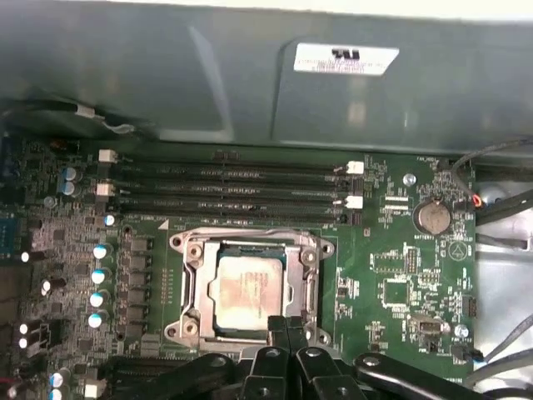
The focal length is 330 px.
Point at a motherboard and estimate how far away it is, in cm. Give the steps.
Position in the image: (163, 250)
Opposite edges: (21, 267), (473, 279)
Apparent span = sqrt((473 - 21)^2 + (279 - 267)^2) = 452 px
True span: about 28.2 cm
Depth = focal length * true span / apparent span = 330 * 28.2 / 452 = 20.6 cm
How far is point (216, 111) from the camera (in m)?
0.159
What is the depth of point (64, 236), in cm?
20.6
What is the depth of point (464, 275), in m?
0.209
